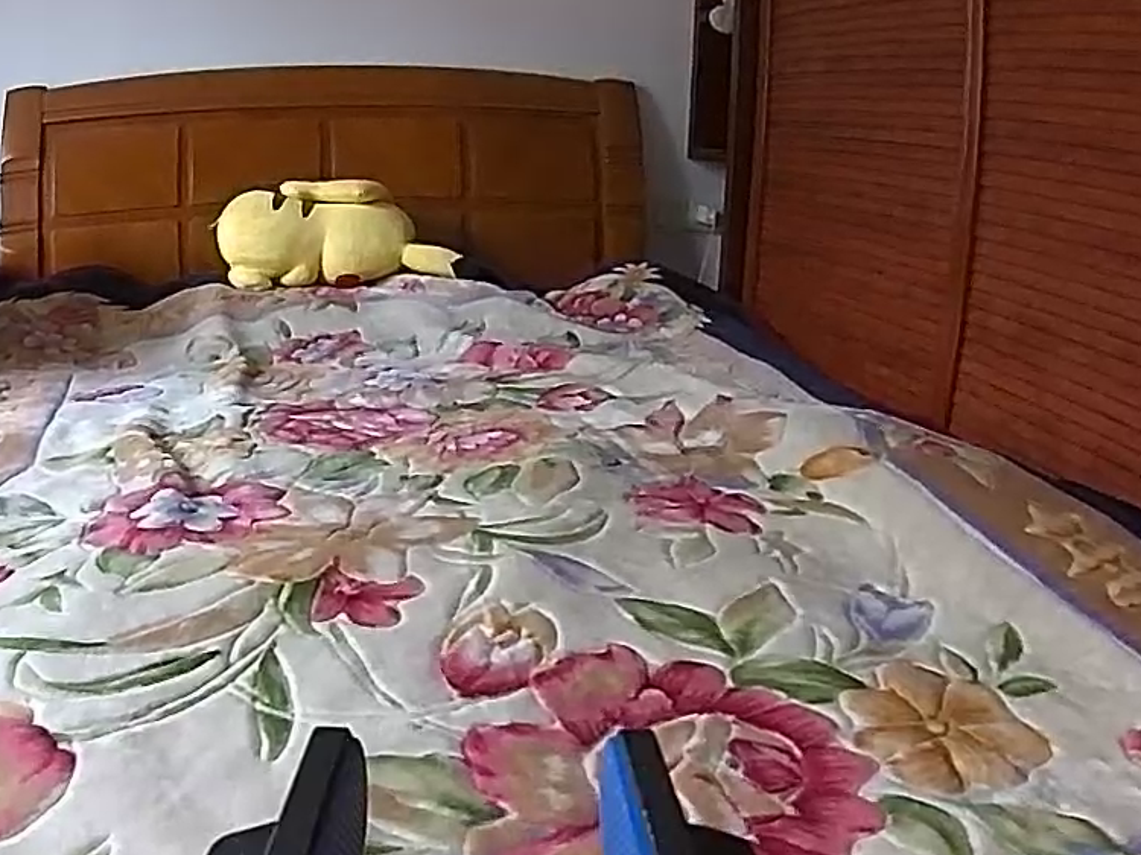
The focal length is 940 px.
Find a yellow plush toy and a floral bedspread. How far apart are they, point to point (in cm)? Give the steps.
Yellow plush toy: pixel (317, 230), depth ≈ 165.8 cm
Floral bedspread: pixel (130, 662), depth ≈ 63.0 cm
Difference across the image ≈ 64.7 cm
Depth difference = 165.8 - 63.0 = 102.8 cm
Total distance = √(difference across the image² + depth difference²) = √(64.7² + 102.8²) = 121.5 cm
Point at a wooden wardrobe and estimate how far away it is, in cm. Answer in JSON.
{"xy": [1085, 58], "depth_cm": 84.8}
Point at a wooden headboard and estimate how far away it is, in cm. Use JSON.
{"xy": [502, 168], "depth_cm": 192.6}
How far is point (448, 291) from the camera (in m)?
1.650
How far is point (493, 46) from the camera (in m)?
1.879
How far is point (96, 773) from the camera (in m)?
0.513
